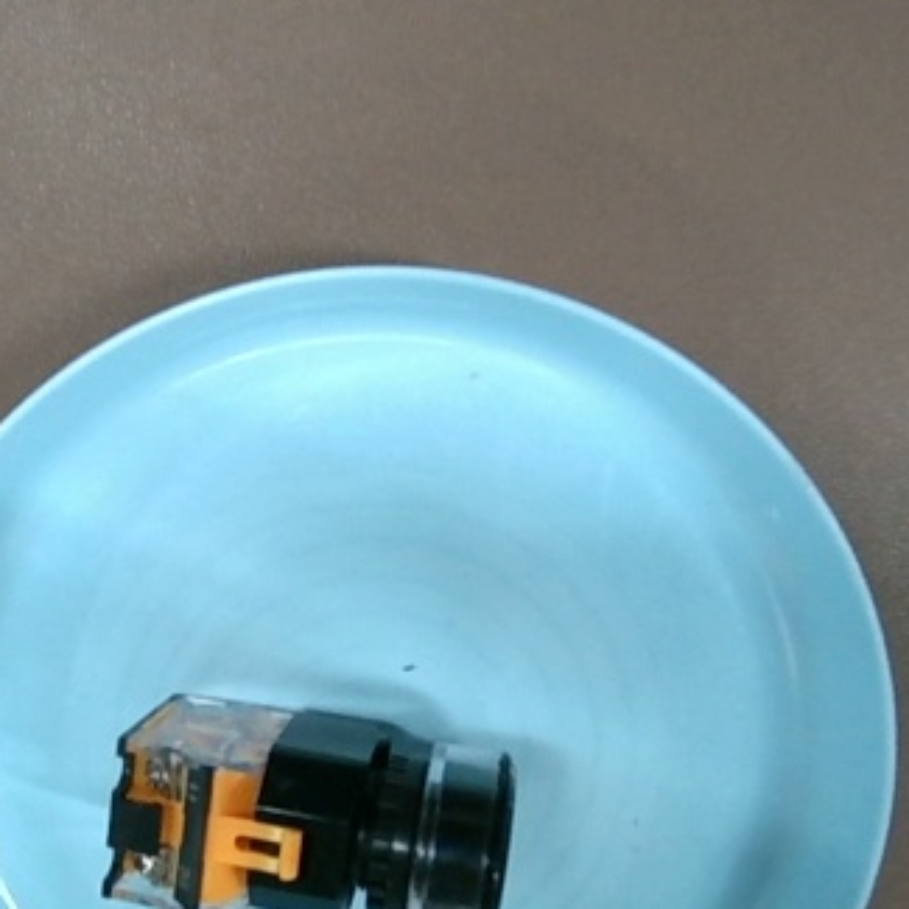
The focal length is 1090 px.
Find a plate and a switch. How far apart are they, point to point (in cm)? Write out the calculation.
Plate: at (381, 504), depth: about 20.2 cm
Switch: at (311, 832), depth: about 17.9 cm
Difference across the image: about 5.7 cm
Depth difference = 20.2 - 17.9 = 2.3 cm
Straight-line distance = sqrt(difference across the image^2 + depth difference^2) = sqrt(5.7^2 + 2.3^2) = 6.1 cm
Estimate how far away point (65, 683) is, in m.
0.211
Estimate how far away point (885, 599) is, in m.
0.209
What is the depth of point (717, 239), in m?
0.194
